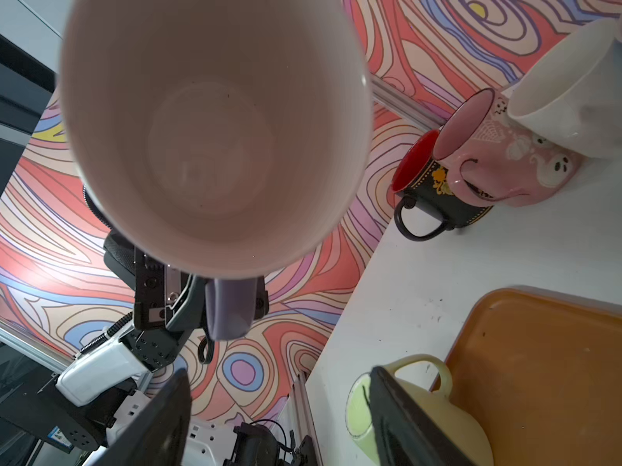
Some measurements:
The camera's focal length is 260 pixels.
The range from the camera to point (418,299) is 45.0 cm.
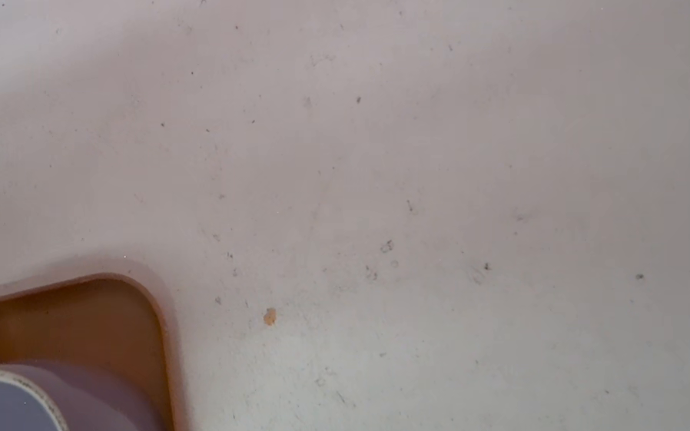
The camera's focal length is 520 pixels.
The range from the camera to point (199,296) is 25.7 cm.
